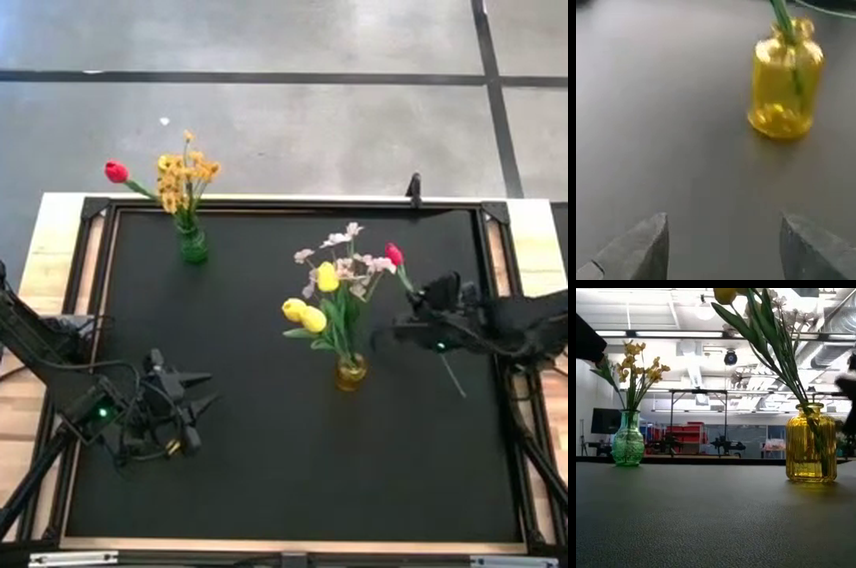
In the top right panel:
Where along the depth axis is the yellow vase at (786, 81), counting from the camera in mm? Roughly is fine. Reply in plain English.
The camera sees the yellow vase at (786, 81) at a depth of 333 millimetres.
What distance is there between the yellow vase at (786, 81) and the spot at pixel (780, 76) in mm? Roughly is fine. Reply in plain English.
From the yellow vase at (786, 81) to the spot at pixel (780, 76) it is 7 millimetres.
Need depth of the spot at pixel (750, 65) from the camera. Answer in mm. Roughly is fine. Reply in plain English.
The spot at pixel (750, 65) is at a depth of 473 millimetres.
